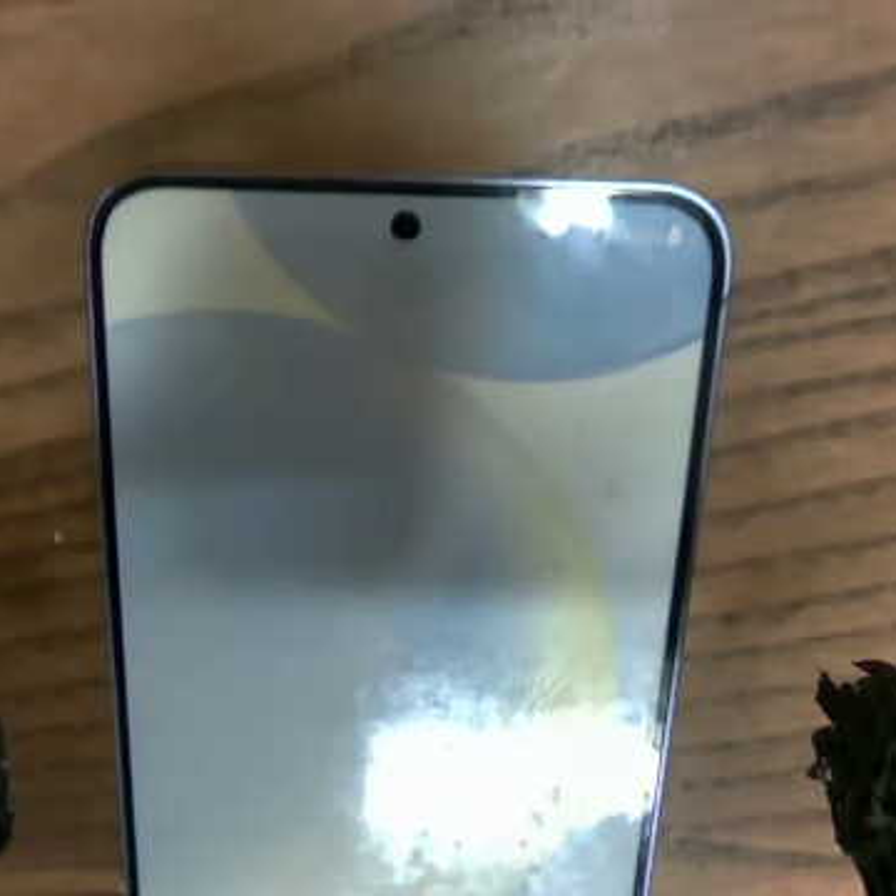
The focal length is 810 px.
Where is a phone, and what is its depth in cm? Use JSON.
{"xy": [406, 359], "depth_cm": 9.7}
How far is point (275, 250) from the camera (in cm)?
9.4
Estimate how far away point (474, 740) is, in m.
0.110
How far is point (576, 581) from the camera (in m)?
0.103
